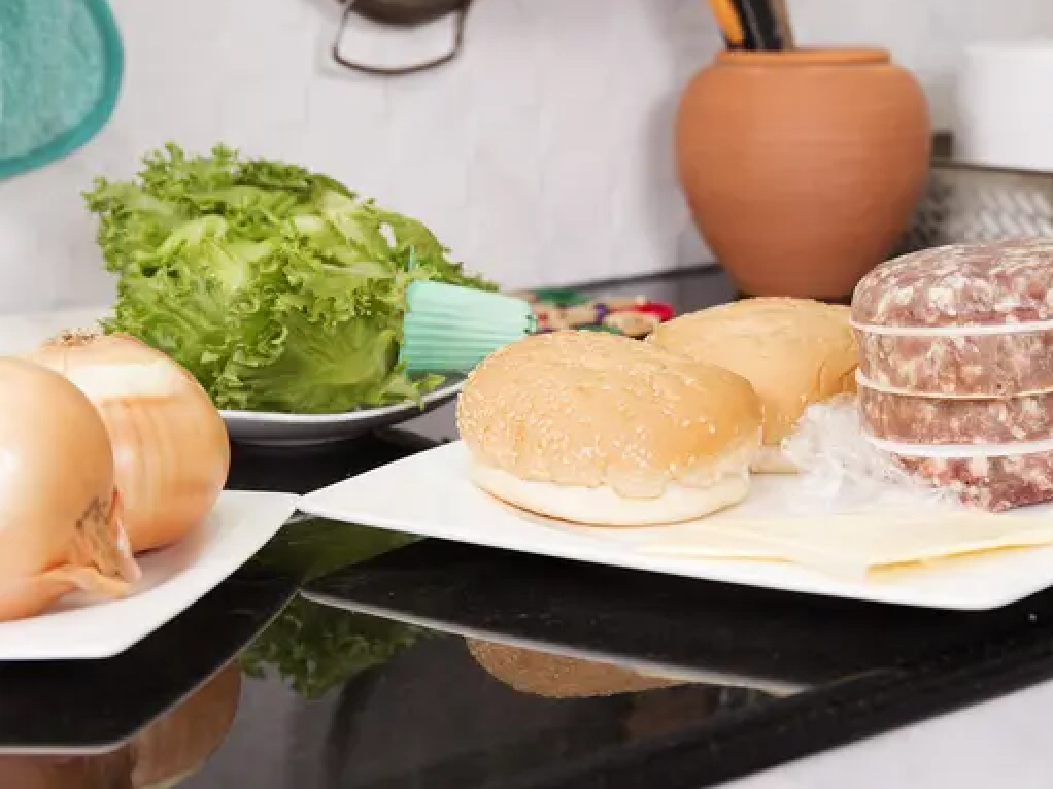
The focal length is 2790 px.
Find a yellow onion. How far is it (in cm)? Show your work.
Location: (149, 431)
Opposite edges: (95, 334), (198, 522)
Apparent size = √((198 − 95)² + (522 − 334)²) = 214 px
True size ≈ 7.0 cm
Depth = focal length × true size / apparent size = 2790 × 7.0 / 214 = 91.3 cm
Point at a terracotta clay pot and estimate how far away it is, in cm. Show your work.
Location: (802, 165)
Opposite edges: (730, 275), (880, 50)
Apparent size = √((880 − 730)² + (275 − 50)²) = 270 px
True size ≈ 13.3 cm
Depth = focal length × true size / apparent size = 2790 × 13.3 / 270 = 137.4 cm
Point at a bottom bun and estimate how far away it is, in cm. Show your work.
Location: (610, 501)
Opposite edges: (472, 481), (744, 497)
Apparent size = √((744 − 472)² + (497 − 481)²) = 272 px
True size ≈ 9.3 cm
Depth = focal length × true size / apparent size = 2790 × 9.3 / 272 = 95.4 cm
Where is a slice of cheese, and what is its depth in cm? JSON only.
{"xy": [858, 540], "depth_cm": 90.7}
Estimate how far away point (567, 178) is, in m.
1.446
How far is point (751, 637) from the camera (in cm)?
87.8
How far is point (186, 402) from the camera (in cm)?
92.0
